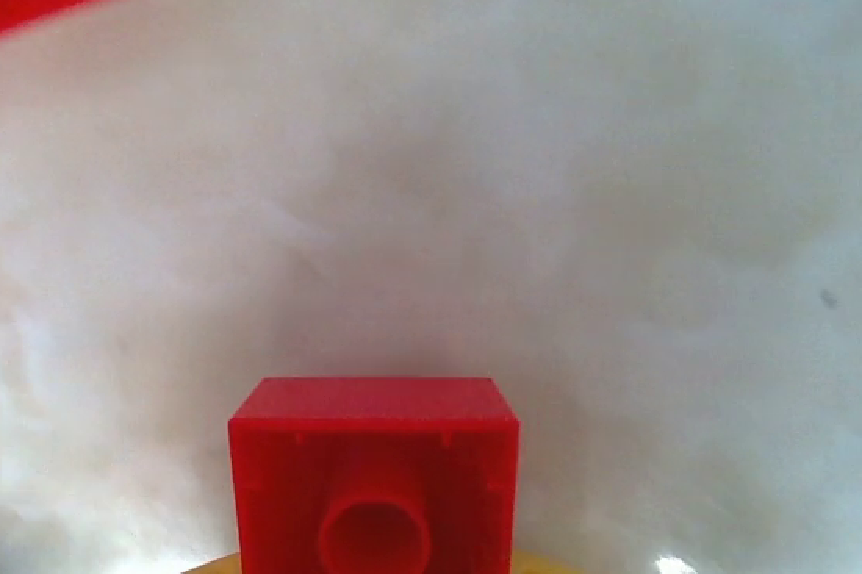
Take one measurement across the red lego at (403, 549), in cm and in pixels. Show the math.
True size ≈ 3.1 cm
Opposite edges: (243, 549), (510, 549)
Size in pixels = 510 − 243 = 267 px
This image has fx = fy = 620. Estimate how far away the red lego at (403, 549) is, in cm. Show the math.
Distance = focal length × true size / size in pixels = 620 × 3.1 / 267 = 7.2 cm
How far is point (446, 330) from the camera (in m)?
0.09
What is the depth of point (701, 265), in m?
0.08
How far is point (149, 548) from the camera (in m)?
0.10
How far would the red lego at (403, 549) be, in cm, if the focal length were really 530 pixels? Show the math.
Distance = focal length × true size / size in pixels = 530 × 3.1 / 267 = 6.2 cm
